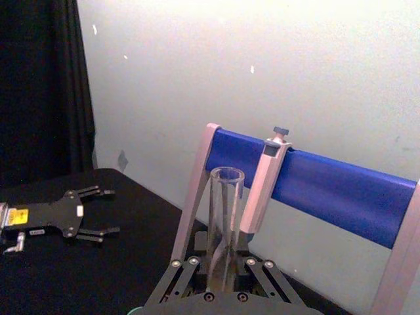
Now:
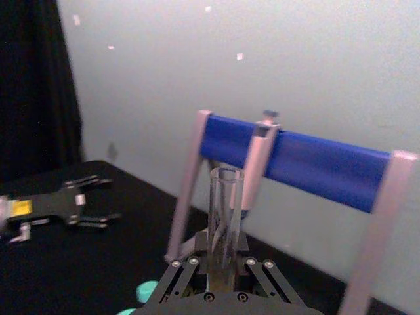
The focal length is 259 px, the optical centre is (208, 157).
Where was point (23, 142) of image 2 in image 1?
[36, 146]
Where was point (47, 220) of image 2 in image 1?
[43, 231]
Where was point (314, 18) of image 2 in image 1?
[332, 32]
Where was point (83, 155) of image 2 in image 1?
[95, 162]
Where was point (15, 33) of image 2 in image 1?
[36, 42]
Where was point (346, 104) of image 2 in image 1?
[364, 123]
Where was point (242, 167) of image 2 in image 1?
[249, 187]
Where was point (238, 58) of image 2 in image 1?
[250, 72]
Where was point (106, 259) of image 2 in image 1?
[104, 273]
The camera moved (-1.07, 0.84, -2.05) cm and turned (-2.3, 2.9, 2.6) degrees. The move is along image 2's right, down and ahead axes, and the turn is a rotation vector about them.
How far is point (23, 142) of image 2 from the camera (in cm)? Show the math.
Match in image 1: (36, 146)
Lens distortion: small
Corrected for the turn = (36, 146) rotated by (2.3, -2.9, -2.6) degrees = (15, 143)
Shift in x = 15 − 23 = -8 px, too small to triangulate
Depth ≈ 89.2 cm
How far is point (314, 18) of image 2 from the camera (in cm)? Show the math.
Match in image 1: (332, 32)
Lens distortion: small
Corrected for the turn = (332, 32) rotated by (2.3, -2.9, -2.6) degrees = (313, 17)
Shift in x = 313 − 314 = -1 px, too small to triangulate
Depth ≈ 38.1 cm
